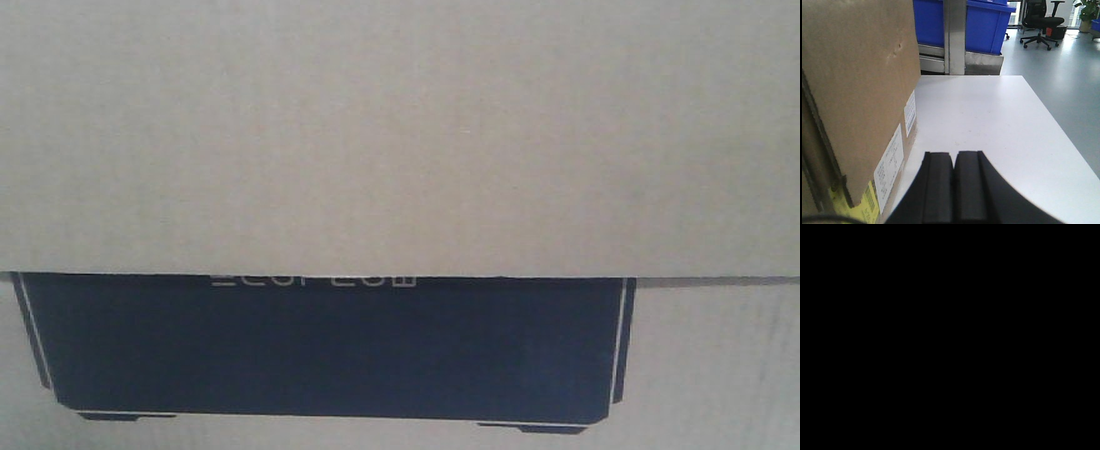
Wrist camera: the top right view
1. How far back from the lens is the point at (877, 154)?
approx. 8.3 in
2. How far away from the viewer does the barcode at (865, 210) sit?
approx. 8.3 in
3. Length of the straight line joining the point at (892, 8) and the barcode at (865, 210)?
approx. 8.0 in
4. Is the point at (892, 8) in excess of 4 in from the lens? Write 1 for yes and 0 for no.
1
